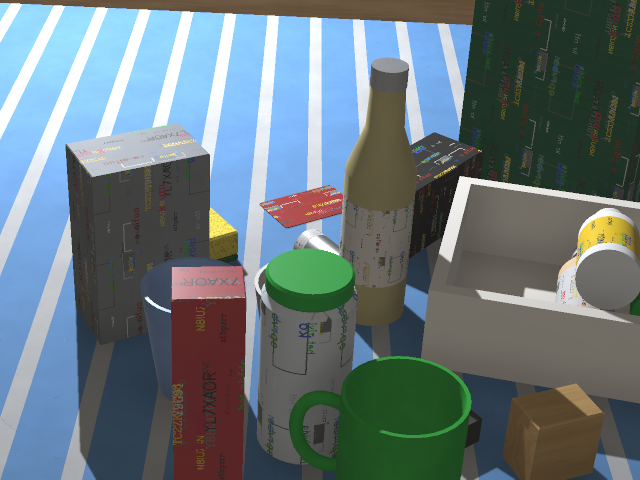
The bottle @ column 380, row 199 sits 101.1 centimetres from the camera.
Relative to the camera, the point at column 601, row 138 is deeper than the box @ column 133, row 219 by 16.5 centimetres.
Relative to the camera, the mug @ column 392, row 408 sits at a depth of 89.6 centimetres.
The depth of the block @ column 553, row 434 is 88.7 centimetres.
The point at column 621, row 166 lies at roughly 114.9 centimetres from the camera.
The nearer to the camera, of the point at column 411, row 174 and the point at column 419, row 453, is the point at column 419, row 453.
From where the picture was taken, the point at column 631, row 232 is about 103.0 centimetres away.
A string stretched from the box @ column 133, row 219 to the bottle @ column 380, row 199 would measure 19.9 centimetres.
